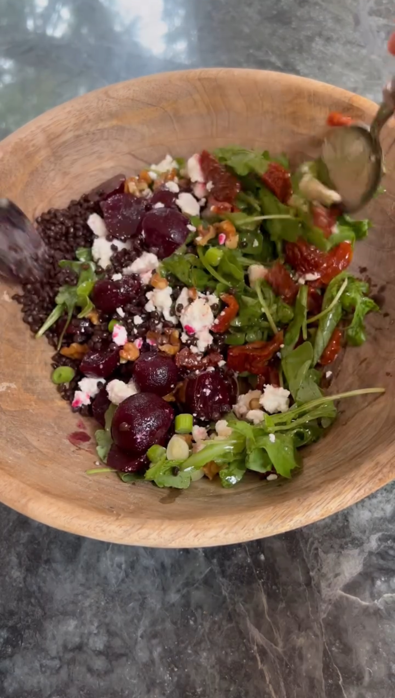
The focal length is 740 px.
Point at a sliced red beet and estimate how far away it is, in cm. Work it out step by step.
Location: (141, 423)
Edge pixels: (116, 443), (167, 402)
Apparent size = sqrt((167 - 116)**2 + (443 - 402)**2) = 65 px
Real size ~ 4.2 cm
Distance from the camera = focal length * real size / apparent size = 740 * 4.2 / 65 = 47.8 cm
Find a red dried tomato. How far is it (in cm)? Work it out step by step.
Location: (318, 259)
Edge pixels: (285, 255), (350, 262)
Apparent size = sqrt((350 - 285)**2 + (262 - 255)**2) = 65 px
Real size ~ 4.5 cm
Distance from the camera = focal length * real size / apparent size = 740 * 4.5 / 65 = 51.2 cm
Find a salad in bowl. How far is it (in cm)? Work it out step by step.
Location: (202, 313)
Edge pixels: (121, 478), (283, 157)
Apparent size = sqrt((283 - 121)**2 + (478 - 157)**2) = 360 px
Real size ~ 25.1 cm
Distance from the camera = focal length * real size / apparent size = 740 * 25.1 / 360 = 51.6 cm
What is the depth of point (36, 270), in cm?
53.0
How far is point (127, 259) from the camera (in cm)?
52.8
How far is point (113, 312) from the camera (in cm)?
52.5
